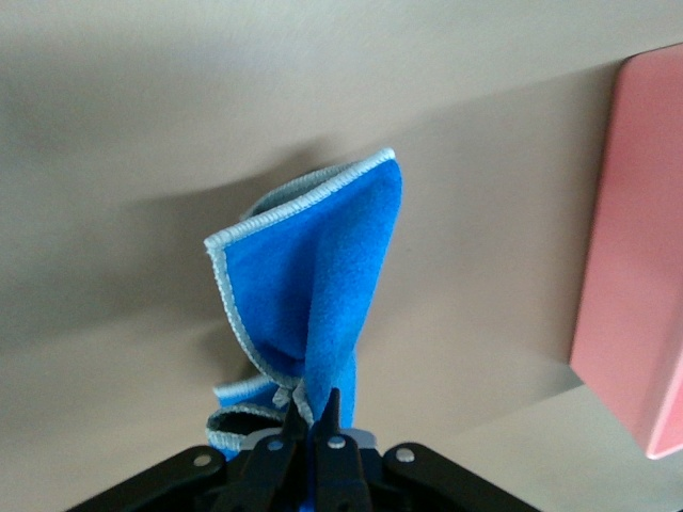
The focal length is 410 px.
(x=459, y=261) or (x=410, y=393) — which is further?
(x=410, y=393)

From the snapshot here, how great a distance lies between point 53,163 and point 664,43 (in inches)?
15.45

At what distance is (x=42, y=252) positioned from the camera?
0.235 meters

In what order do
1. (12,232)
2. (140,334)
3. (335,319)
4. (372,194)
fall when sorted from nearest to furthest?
1. (335,319)
2. (372,194)
3. (12,232)
4. (140,334)

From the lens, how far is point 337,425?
130mm

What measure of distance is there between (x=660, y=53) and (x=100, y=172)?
0.351 metres

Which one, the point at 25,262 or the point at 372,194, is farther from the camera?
the point at 25,262

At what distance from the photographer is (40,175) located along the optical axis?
0.216m

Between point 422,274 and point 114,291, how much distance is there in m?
0.213

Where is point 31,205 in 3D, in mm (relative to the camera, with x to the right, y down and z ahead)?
(-170, -28, 222)

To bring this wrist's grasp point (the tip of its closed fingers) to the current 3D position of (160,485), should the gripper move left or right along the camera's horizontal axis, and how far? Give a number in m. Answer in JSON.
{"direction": "left", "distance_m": 0.033}

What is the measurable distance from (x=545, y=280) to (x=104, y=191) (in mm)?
343

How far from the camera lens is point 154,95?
0.214 meters

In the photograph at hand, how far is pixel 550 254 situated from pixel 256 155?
255 millimetres

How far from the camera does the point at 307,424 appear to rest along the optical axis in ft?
0.454

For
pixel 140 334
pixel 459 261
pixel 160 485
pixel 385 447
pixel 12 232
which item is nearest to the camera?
pixel 160 485

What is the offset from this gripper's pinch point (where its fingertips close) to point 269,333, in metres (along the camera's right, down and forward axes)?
(-0.020, -0.028, 0.009)

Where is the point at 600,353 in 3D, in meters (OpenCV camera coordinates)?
(0.231, 0.087, 0.369)

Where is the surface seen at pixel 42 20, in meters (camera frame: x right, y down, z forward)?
(-0.138, -0.109, 0.188)

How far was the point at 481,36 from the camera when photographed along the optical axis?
0.246 m

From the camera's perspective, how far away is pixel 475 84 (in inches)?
10.20

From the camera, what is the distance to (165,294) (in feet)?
0.881

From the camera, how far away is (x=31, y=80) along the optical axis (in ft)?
0.646

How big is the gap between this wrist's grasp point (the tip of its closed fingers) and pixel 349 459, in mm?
57

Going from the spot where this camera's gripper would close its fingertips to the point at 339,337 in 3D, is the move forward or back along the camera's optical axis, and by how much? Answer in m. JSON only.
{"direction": "back", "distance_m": 0.019}

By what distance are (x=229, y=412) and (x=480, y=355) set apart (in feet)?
0.888

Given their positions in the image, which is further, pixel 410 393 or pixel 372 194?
pixel 410 393
